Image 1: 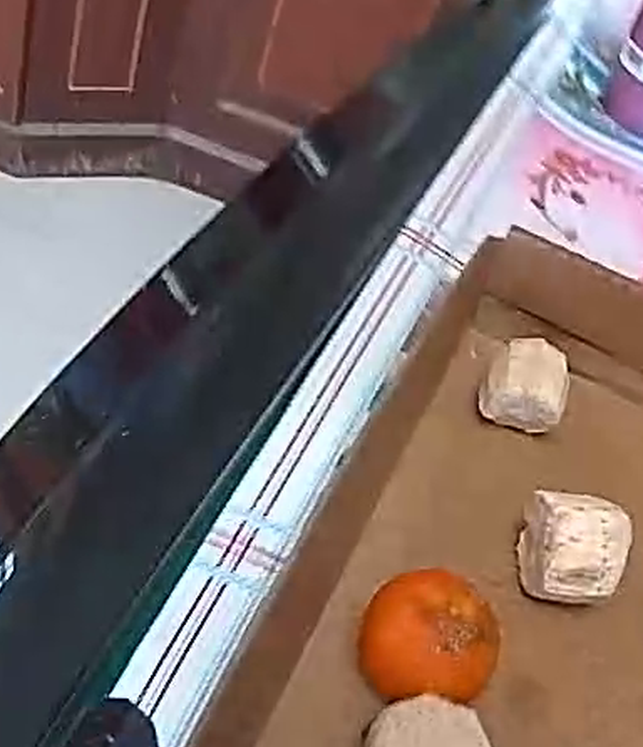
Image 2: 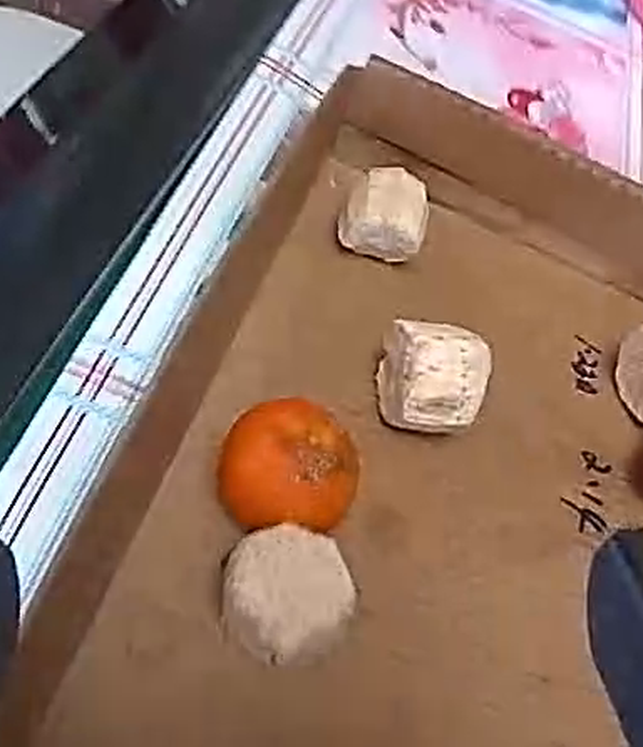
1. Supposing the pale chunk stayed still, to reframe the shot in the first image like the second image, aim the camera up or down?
down
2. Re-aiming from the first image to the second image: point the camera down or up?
down
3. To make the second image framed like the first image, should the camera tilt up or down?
up
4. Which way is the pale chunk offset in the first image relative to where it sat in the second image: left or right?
right
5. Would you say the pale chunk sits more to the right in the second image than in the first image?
no
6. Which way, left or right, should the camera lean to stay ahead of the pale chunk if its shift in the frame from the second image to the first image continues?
right
